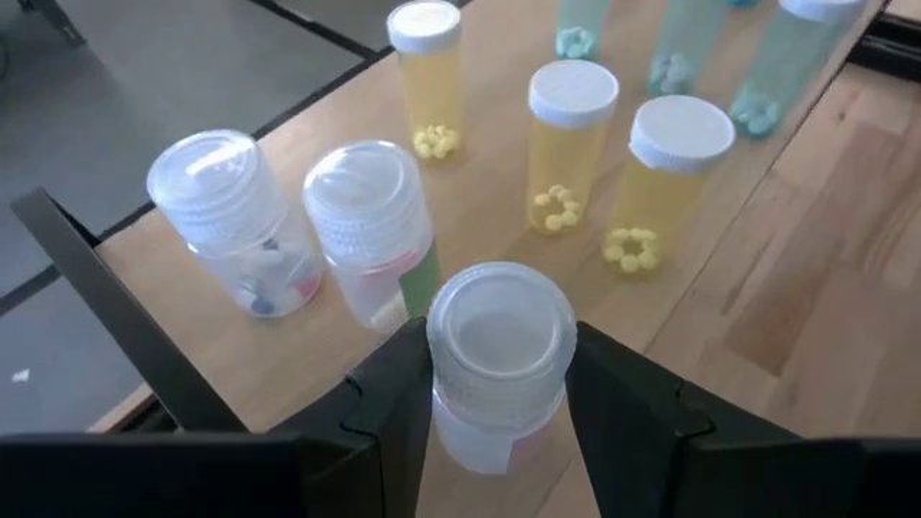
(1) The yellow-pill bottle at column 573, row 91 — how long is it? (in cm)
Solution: 6.2 centimeters.
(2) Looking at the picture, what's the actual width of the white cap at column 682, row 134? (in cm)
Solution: 2.6 centimeters.
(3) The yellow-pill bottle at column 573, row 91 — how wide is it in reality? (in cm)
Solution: 2.4 centimeters.
